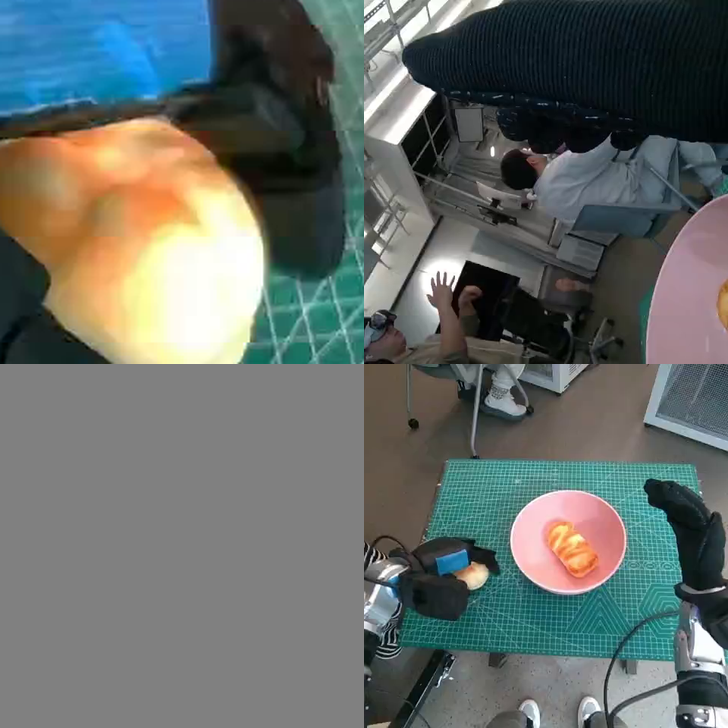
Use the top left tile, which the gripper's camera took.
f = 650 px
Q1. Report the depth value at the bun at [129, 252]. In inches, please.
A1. 4.2in.

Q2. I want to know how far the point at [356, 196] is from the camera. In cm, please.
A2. 21.2cm.

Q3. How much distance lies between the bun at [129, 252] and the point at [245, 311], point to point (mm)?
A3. 26mm.

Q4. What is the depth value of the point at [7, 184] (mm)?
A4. 111mm.

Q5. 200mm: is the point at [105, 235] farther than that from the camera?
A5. No.

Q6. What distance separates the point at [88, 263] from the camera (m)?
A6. 0.107m.

